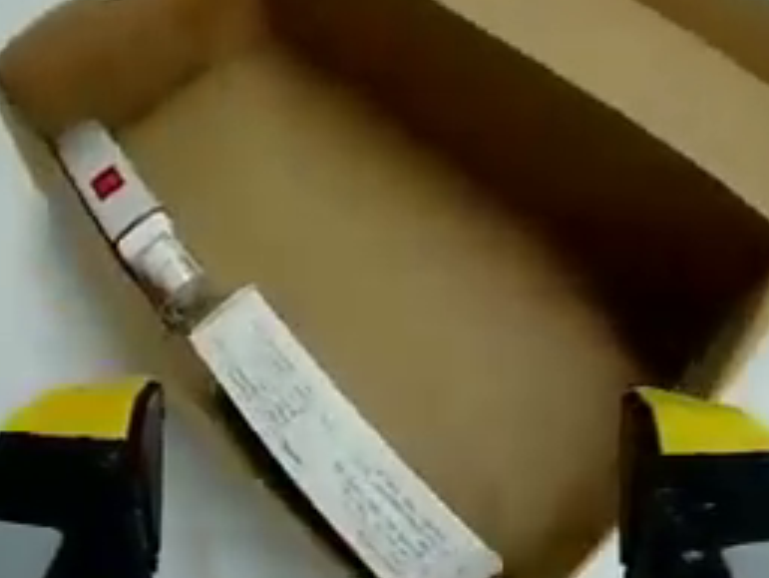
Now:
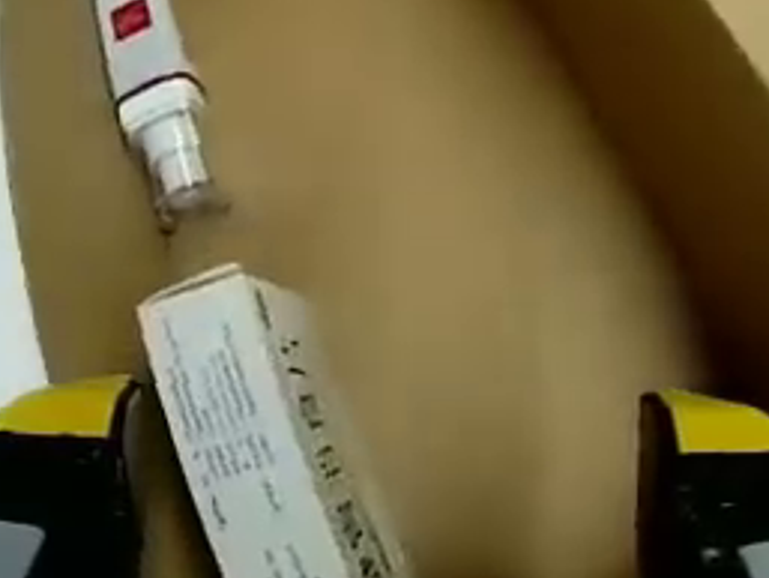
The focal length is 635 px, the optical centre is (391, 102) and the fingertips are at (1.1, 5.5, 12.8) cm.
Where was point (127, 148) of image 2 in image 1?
[130, 273]
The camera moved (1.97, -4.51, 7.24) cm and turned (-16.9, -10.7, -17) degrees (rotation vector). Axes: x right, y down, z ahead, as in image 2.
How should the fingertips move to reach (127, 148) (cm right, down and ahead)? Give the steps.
Match in image 1: (130, 273)
Lens distortion: too large to triangulate
Estimated depth ≈ 19.4 cm
Right of the camera ≈ -8.6 cm
Down from the camera ≈ 1.5 cm
From the fingertips = (right, down, depth) − fingertips = (-8.6, 1.5, 19.4) − (1.1, 5.5, 12.8) = (-9.7, -4.0, 6.6) cm
Would closing now pinch that exact spot? no
